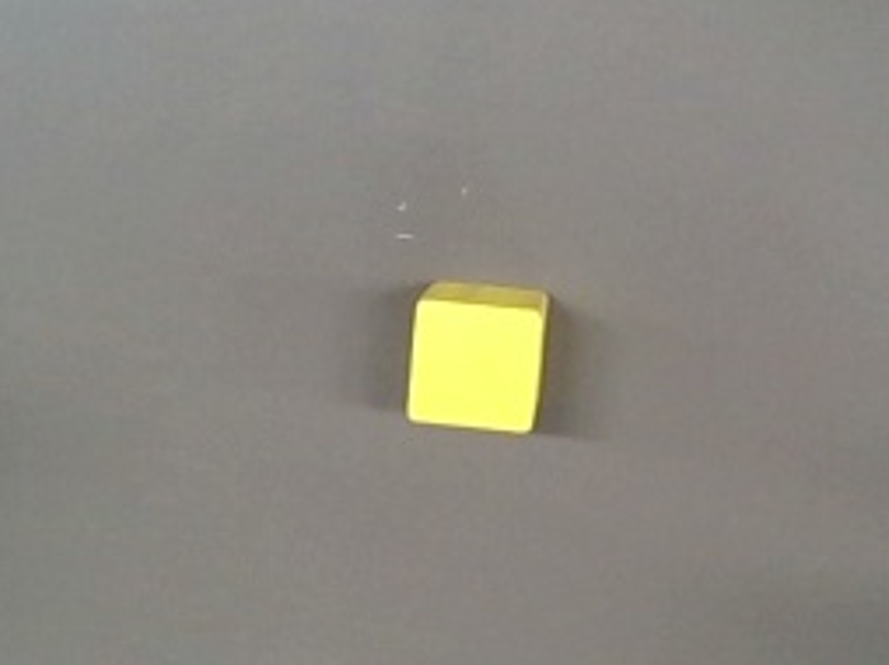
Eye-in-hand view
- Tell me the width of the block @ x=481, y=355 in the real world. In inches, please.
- Around 2.1in, I'd say.
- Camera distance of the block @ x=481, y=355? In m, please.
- It's 0.524m away.
